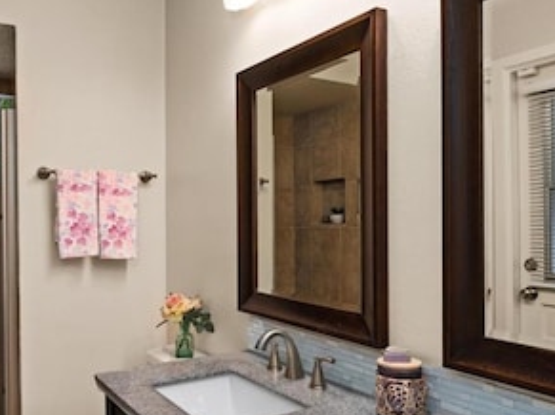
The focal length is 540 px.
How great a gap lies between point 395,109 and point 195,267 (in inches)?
47.5

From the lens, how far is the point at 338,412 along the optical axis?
1.33 meters

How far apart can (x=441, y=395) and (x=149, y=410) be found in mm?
695

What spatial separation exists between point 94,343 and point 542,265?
188 centimetres

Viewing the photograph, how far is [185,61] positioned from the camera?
238 centimetres

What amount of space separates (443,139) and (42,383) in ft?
6.19

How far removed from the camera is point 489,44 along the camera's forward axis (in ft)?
3.94

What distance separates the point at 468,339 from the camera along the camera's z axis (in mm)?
1209

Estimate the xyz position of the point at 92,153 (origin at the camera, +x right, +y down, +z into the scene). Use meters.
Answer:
(-0.83, -0.24, 2.34)

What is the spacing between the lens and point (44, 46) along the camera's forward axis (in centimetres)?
224

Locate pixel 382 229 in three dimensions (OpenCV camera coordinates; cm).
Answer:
(26, 6, 143)

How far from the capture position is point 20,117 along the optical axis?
7.08 ft

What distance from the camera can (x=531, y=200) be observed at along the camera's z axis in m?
1.13

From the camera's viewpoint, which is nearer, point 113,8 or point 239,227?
point 239,227

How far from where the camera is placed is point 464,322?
3.99 feet

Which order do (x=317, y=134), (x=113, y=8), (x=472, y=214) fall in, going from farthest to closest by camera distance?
(x=113, y=8), (x=317, y=134), (x=472, y=214)

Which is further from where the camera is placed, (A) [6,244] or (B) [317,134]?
(A) [6,244]

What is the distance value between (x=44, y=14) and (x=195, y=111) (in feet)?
2.54

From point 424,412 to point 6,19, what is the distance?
2125 mm

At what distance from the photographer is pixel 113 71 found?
2.42 metres

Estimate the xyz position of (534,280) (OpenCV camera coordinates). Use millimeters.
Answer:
(500, 146, 1119)

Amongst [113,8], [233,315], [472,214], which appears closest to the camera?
[472,214]

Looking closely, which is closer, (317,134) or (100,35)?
(317,134)
